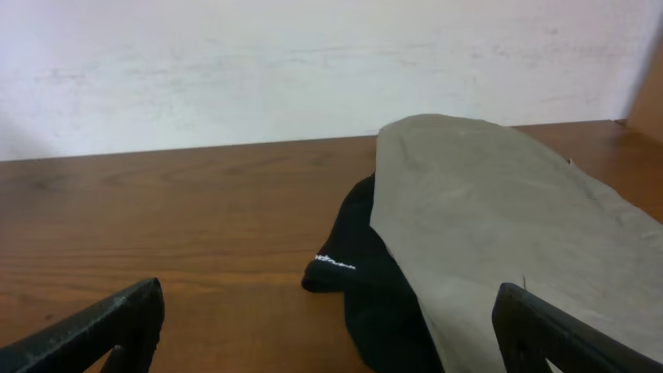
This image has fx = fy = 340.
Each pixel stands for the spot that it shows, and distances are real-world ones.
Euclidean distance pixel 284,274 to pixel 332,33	39cm
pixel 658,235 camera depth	32cm
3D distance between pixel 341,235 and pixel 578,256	21cm
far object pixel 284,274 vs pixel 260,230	pixel 260,230
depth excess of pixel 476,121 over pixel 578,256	28cm
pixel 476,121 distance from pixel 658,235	29cm
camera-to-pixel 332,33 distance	53cm
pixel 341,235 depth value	35cm
